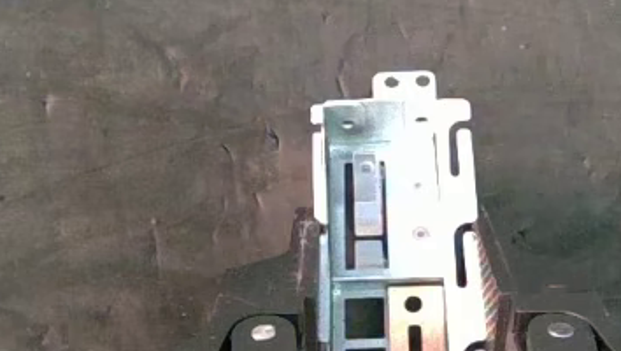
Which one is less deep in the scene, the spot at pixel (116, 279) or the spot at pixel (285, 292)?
the spot at pixel (285, 292)
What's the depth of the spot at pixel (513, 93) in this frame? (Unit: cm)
about 21.1 cm
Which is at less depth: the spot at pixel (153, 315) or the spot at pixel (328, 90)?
the spot at pixel (153, 315)
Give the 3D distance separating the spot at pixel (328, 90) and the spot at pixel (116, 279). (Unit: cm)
about 7.1 cm
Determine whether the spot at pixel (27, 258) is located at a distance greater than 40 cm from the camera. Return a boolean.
false
